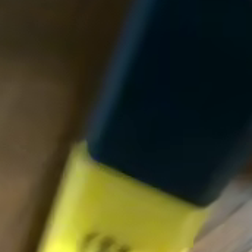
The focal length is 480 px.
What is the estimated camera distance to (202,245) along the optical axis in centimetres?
9.7

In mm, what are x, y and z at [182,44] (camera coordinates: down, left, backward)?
(-11, -8, -63)

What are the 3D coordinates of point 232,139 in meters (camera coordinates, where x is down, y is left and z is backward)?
(0.002, -0.015, -0.067)

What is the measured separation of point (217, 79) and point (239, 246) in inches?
1.80

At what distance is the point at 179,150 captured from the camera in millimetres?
70

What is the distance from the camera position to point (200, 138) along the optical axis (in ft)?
0.224

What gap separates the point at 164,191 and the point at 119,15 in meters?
0.030

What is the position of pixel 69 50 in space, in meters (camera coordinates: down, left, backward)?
(-0.013, 0.010, -0.085)

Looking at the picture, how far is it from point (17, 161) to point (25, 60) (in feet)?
0.074

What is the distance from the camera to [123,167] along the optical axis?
74 mm

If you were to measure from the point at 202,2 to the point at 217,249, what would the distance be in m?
0.057

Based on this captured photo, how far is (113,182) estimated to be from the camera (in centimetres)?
7.6

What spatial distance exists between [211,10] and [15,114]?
0.161 ft

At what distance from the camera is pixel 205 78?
6.4 centimetres

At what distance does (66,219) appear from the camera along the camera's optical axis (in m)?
0.083

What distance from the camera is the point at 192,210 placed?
75 mm

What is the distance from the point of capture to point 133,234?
80mm
